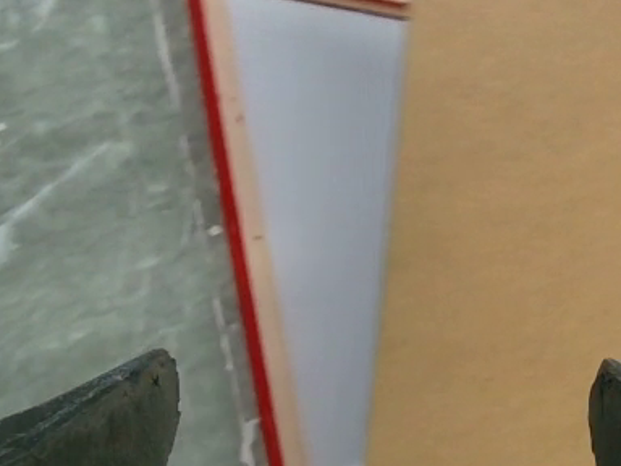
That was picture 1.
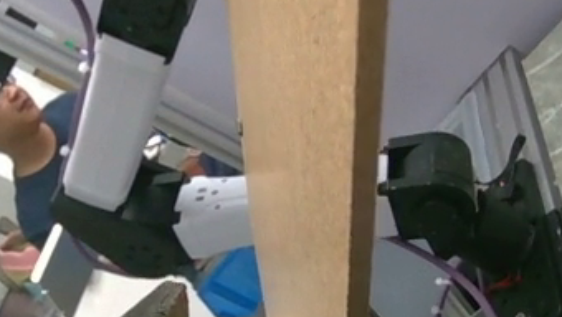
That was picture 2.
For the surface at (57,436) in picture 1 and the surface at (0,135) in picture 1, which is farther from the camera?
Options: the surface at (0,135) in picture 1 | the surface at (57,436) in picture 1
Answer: the surface at (0,135) in picture 1
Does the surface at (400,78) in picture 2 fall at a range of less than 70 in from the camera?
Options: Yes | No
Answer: Yes
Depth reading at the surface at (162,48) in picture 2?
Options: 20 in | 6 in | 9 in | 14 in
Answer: 20 in
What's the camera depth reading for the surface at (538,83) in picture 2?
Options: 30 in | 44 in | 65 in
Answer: 30 in
